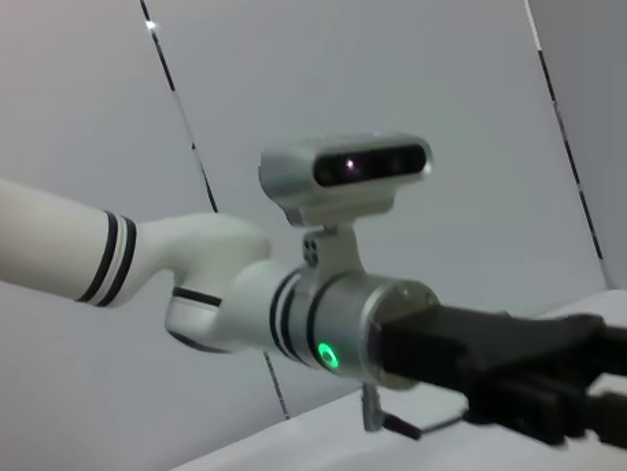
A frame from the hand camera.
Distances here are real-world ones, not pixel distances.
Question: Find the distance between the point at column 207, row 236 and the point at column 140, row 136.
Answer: Roughly 322 millimeters

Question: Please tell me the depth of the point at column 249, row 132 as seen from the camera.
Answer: Roughly 883 millimeters

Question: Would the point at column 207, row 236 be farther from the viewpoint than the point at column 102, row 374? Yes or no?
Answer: No

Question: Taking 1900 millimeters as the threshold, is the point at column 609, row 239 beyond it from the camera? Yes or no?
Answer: No

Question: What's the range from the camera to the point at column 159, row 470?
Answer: Roughly 873 millimeters

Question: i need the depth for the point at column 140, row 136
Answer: Roughly 858 millimeters

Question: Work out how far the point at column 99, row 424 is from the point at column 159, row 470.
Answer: Roughly 78 millimeters

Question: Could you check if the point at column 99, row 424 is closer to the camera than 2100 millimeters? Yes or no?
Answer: Yes

